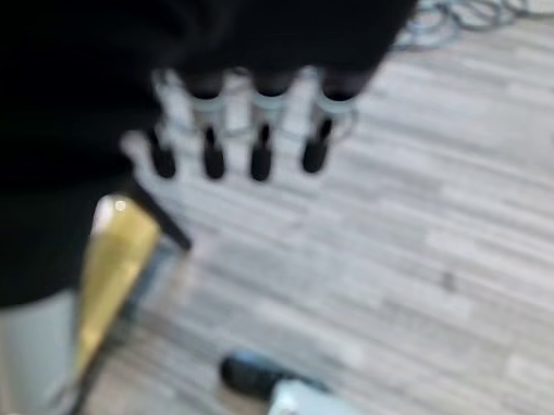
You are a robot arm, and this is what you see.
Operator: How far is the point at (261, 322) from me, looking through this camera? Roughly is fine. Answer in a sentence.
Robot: The camera is separated from the point at (261, 322) by 600 mm.
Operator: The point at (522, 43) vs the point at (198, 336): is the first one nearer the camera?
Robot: Nope
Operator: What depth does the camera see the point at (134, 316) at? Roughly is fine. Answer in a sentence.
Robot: The camera's distance to the point at (134, 316) comes out to 610 mm.
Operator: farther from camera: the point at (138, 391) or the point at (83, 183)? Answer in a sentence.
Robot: Of the pair the point at (138, 391) and the point at (83, 183), the one farther out is the point at (138, 391).
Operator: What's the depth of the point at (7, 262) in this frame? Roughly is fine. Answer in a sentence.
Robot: The estimated depth of the point at (7, 262) from the camera is 99 mm.
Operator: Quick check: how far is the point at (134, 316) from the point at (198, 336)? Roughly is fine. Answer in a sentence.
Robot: The actual distance between the point at (134, 316) and the point at (198, 336) is close to 130 mm.
